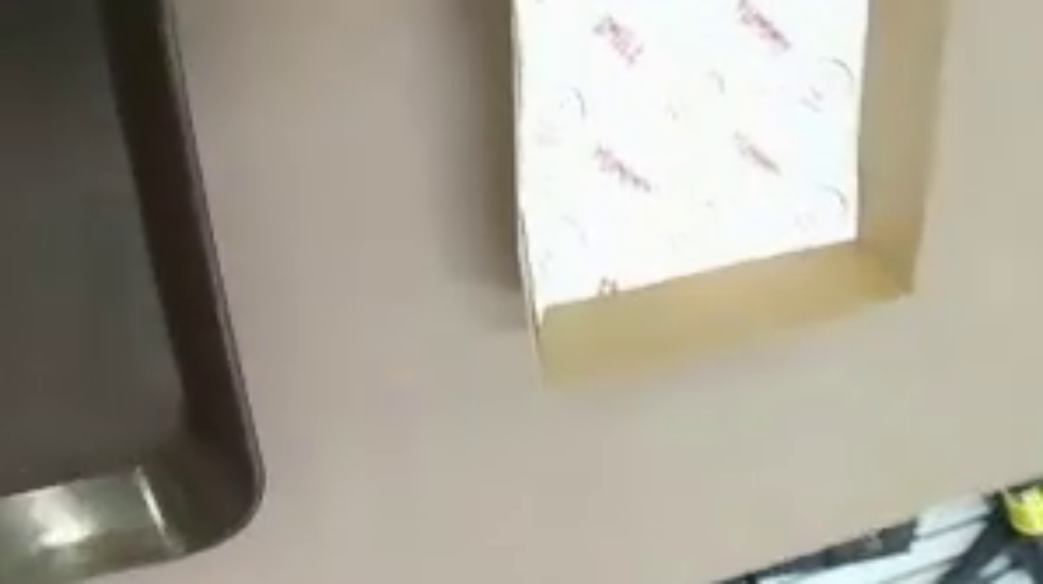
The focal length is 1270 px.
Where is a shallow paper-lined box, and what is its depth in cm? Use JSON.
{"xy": [726, 36], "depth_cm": 37.2}
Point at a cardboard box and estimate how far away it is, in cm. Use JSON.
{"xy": [649, 326], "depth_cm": 39.6}
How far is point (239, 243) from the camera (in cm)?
34.4
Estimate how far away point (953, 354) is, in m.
0.486
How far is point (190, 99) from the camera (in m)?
0.319
